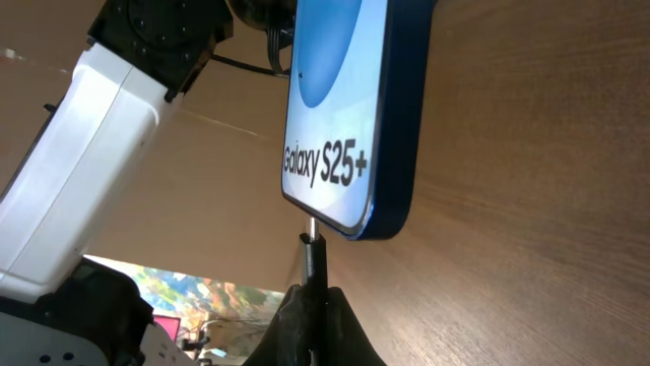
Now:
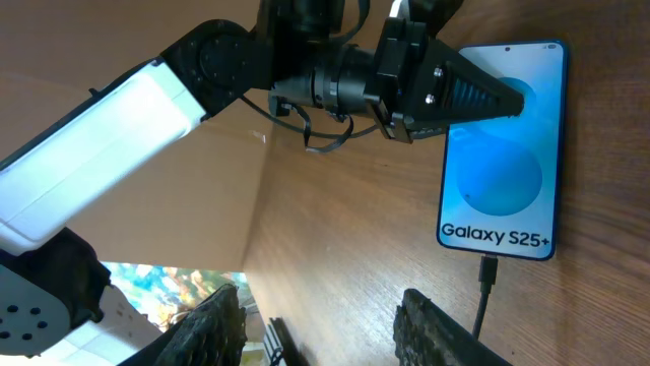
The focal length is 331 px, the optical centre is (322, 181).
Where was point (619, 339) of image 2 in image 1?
out of view
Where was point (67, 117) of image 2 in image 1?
moved
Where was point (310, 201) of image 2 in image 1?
hidden
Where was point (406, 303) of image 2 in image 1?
on the gripper
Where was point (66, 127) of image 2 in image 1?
moved
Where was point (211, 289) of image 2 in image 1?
[243, 300]
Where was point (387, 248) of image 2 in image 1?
[482, 301]
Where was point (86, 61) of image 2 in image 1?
hidden
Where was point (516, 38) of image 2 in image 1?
out of view
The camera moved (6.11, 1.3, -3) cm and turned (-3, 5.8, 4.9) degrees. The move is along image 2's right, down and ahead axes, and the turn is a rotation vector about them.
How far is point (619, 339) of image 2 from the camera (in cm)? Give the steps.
In image 1: out of view, so can't triangulate
Estimated depth: about 18.7 cm
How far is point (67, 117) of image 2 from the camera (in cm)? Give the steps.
In image 1: it moved, so can't triangulate
Estimated depth: about 23.1 cm
